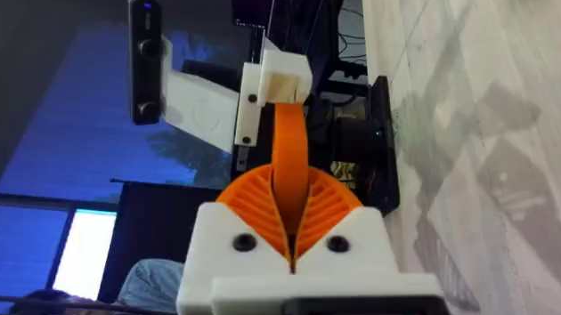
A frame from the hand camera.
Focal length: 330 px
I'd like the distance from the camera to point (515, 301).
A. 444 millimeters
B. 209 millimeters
B. 209 millimeters
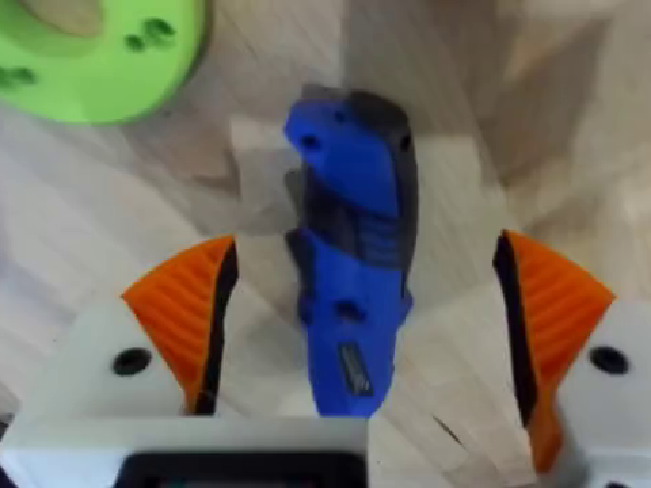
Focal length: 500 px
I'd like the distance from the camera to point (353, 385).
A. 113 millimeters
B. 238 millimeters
B. 238 millimeters
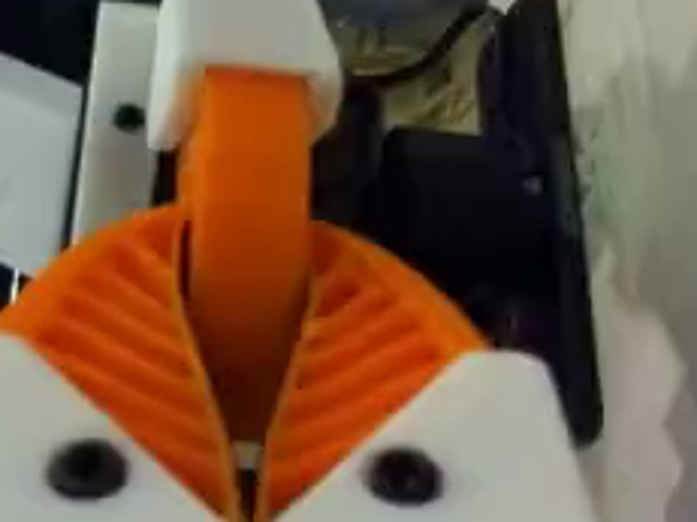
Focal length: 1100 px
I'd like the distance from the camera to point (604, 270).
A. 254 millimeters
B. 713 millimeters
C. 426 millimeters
C. 426 millimeters
